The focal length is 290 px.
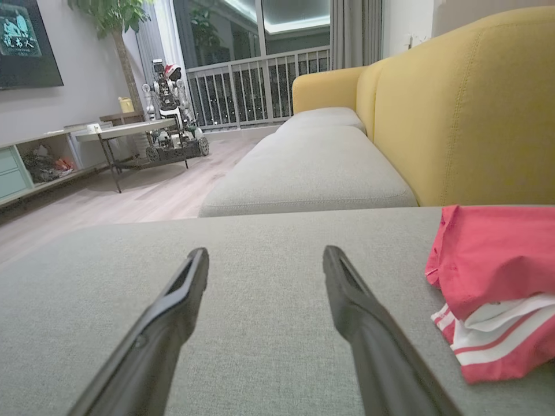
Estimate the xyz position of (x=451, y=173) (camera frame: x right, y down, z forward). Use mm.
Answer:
(359, -72, 609)

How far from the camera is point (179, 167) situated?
2.738 metres

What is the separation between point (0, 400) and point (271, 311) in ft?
0.877

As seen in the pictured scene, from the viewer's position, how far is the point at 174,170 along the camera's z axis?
266.8 centimetres

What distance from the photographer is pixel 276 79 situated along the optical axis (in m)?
3.751

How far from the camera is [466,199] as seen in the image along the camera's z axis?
2.013ft

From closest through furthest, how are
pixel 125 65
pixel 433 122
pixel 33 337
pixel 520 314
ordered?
pixel 520 314 < pixel 33 337 < pixel 433 122 < pixel 125 65

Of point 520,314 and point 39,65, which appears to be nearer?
point 520,314

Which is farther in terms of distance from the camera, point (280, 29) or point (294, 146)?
point (280, 29)

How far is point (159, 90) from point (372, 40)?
2.404 metres

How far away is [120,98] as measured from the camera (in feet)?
9.704

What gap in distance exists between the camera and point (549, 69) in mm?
490

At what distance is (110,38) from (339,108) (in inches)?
105.80

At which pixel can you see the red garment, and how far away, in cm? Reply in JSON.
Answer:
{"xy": [526, 277], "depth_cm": 21.7}

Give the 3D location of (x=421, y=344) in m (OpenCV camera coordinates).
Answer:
(0.120, 0.114, 0.245)

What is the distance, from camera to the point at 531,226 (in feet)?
0.906

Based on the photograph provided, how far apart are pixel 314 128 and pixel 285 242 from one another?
1.197 m

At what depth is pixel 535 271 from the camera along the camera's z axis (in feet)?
0.699
